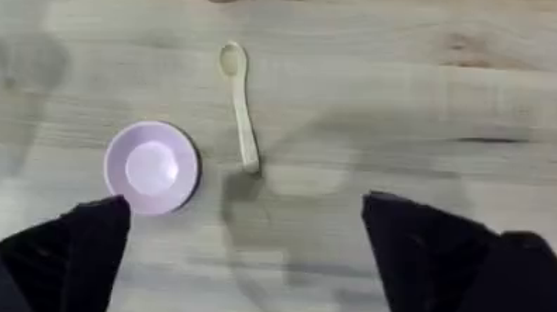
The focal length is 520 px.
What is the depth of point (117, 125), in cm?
44.1
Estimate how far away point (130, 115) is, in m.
0.439
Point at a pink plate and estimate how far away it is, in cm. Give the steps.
Location: (149, 156)
Edges: (118, 134), (186, 201)
Size in pixels = √((186 − 118)² + (201 − 134)²) = 95 px
Physical size ≈ 8.0 cm
Depth = focal length × physical size ÷ size in pixels = 520 × 8.0 ÷ 95 = 43.8 cm
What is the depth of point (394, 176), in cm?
42.4
